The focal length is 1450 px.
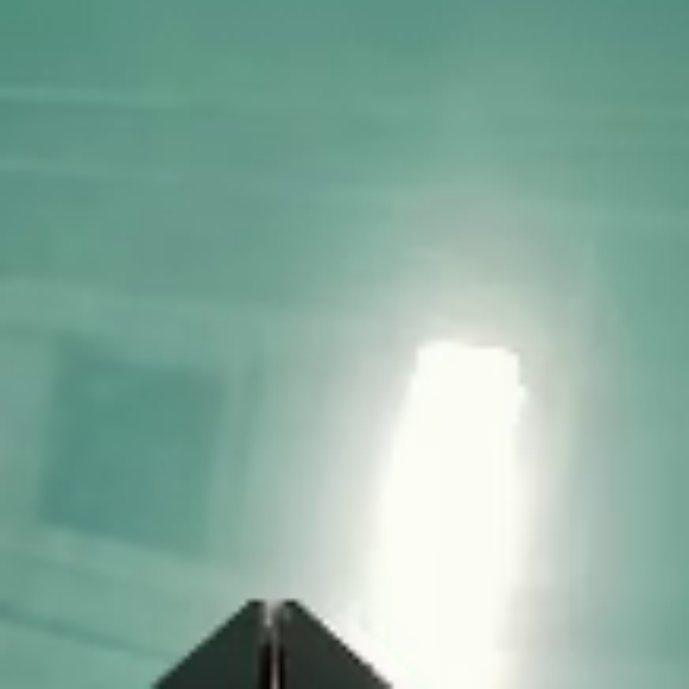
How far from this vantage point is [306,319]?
0.426 meters

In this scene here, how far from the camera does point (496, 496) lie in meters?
0.399

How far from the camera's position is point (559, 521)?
1.283ft

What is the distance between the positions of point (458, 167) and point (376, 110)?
0.031 m

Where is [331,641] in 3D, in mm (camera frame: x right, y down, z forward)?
(-1, 31, 152)

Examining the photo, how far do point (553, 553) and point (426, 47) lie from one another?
0.147 metres

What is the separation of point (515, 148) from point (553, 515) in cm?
10.1

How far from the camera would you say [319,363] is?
0.423 meters

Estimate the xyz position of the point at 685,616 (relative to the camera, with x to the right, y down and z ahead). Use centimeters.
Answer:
(8.6, 6.9, 37.5)

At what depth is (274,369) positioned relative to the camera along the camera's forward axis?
0.428 m

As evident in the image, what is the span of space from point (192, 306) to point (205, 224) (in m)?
0.025

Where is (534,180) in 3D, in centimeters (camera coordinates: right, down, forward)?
(5.1, -4.5, 40.5)

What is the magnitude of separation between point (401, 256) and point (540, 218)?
4.0cm

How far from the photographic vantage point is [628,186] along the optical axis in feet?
1.297

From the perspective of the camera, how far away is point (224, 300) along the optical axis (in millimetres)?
437

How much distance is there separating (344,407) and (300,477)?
24 mm

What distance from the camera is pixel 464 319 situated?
1.340 ft

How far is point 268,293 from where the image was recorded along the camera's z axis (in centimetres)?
43.1
